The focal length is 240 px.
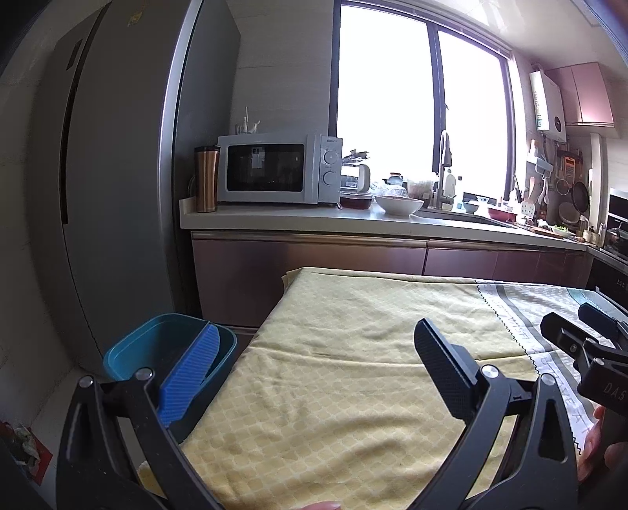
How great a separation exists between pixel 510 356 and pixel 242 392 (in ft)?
1.099

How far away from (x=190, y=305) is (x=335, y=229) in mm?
520

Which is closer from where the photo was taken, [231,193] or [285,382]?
[285,382]

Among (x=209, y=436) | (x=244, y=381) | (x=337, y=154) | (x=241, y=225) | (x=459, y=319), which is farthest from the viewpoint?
(x=337, y=154)

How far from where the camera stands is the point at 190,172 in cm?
66.9

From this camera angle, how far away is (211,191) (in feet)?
2.154

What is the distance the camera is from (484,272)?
0.730 m

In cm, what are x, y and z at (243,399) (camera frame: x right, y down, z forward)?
(-6.7, 13.4, 18.5)

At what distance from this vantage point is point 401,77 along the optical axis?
1099 mm

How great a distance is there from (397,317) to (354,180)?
2.828 ft

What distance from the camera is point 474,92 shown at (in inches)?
44.06

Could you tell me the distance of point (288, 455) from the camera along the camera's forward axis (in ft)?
0.445

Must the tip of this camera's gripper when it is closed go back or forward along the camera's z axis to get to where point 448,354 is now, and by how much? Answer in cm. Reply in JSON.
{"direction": "back", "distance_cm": 5.3}

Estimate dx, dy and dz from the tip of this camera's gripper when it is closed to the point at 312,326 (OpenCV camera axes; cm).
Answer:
(-0.5, 6.1, 18.0)

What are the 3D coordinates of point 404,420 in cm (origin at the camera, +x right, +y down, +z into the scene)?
(7.8, 14.9, 16.8)

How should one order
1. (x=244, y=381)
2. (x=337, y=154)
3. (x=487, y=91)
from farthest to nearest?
1. (x=487, y=91)
2. (x=337, y=154)
3. (x=244, y=381)

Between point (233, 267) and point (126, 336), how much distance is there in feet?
1.325

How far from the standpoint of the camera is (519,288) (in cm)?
39.9

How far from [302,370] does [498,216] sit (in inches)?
54.15

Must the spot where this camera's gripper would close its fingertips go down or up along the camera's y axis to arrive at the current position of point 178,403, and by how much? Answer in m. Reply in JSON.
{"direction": "down", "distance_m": 0.018}

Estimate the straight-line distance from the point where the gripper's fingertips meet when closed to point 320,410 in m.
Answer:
0.117

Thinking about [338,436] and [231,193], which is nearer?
[338,436]

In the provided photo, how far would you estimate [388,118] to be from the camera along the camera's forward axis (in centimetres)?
118.1

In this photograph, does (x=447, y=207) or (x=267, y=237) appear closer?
(x=267, y=237)

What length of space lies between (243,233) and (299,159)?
1.030ft

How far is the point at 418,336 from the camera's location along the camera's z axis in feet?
0.340

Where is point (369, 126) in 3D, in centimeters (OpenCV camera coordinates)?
(29.8, -71.2, 119.3)
